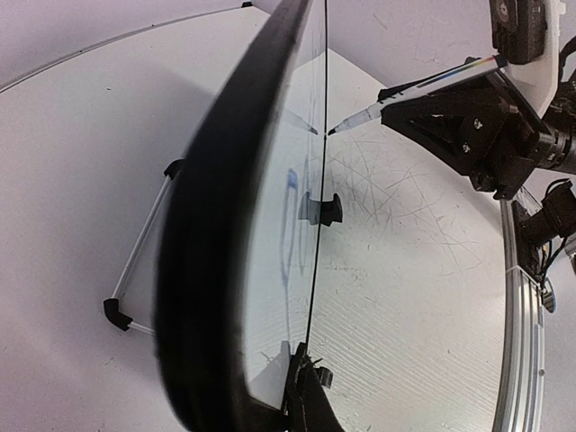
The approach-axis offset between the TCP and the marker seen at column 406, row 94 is 0.131 m.
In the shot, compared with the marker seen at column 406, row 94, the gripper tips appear lower.
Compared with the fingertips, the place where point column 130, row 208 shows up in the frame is higher.
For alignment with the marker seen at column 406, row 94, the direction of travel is right.
